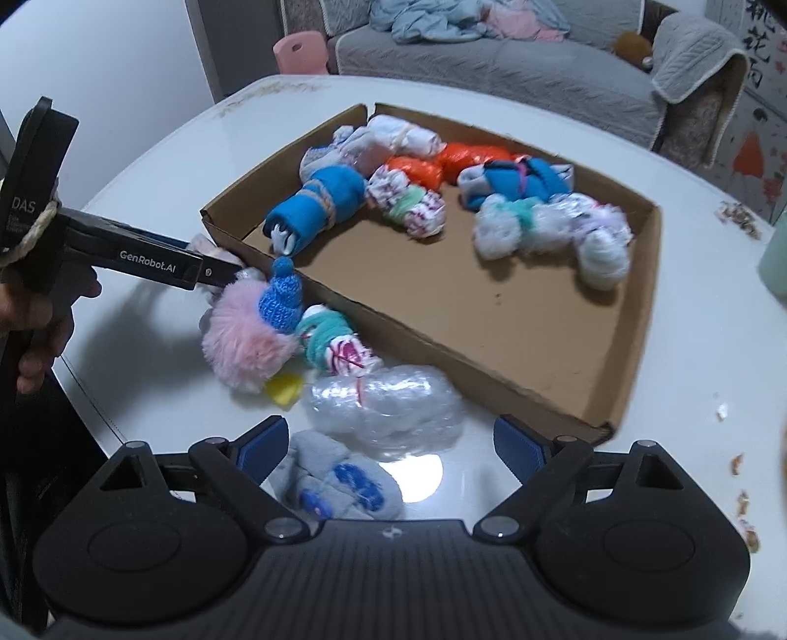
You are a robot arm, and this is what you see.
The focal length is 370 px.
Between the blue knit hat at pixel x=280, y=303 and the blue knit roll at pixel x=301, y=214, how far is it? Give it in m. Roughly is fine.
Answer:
roughly 0.09 metres
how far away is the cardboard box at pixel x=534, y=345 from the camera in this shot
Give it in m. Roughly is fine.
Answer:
roughly 0.23 metres
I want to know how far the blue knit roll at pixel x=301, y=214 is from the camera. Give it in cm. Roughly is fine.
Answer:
roughly 26 centimetres
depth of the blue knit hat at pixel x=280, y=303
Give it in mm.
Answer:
roughly 207 millimetres
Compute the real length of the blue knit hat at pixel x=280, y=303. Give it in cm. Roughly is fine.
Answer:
roughly 4 centimetres
